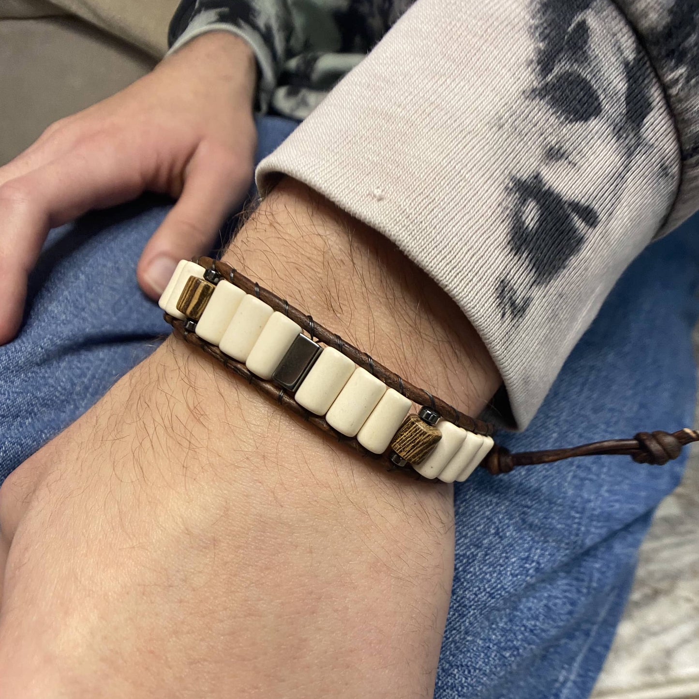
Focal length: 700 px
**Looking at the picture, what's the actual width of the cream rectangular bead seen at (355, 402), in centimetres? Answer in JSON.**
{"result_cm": 0.7}

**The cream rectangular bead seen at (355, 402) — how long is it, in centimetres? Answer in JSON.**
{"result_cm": 1.3}

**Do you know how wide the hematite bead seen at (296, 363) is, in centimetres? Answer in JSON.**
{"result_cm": 0.6}

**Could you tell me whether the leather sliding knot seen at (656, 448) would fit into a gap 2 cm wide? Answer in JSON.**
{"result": true}

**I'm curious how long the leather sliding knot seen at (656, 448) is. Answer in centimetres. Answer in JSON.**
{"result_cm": 1.2}

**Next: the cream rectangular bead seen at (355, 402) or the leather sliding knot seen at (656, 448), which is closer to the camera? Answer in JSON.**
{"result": "cream rectangular bead"}

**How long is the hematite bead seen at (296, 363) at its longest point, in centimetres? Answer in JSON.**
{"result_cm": 1.1}

